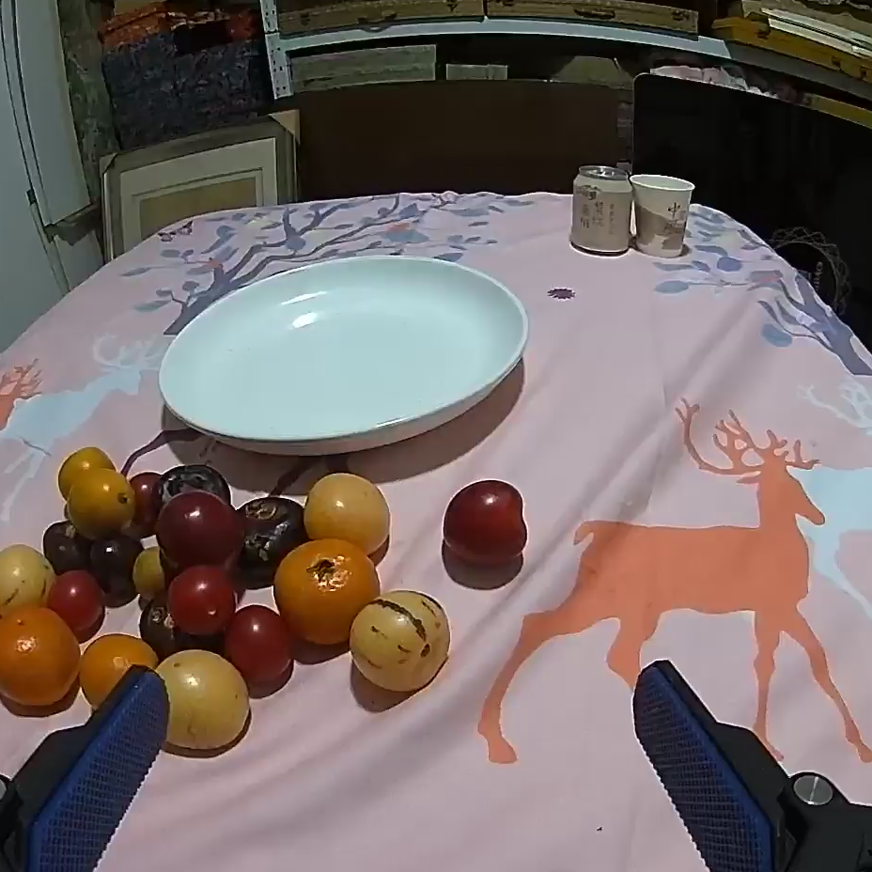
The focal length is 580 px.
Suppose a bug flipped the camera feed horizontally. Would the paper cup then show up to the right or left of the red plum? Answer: left
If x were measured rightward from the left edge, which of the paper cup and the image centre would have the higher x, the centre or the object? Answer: the object
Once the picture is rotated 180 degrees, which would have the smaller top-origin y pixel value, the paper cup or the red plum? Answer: the red plum
